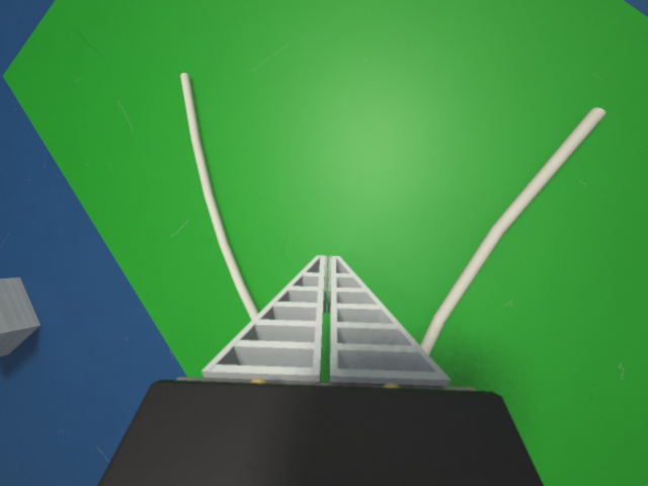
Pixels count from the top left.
the point at (408, 53) depth value: 16 cm
est. distance the point at (432, 93) to the point at (590, 46): 7 cm
the point at (20, 307) farther than the point at (590, 46) by: 9 cm
depth at the point at (144, 23): 21 cm
distance from camera to the point at (235, 179): 18 cm
the point at (432, 93) depth from viewpoint: 15 cm
camera range to the point at (373, 182): 16 cm
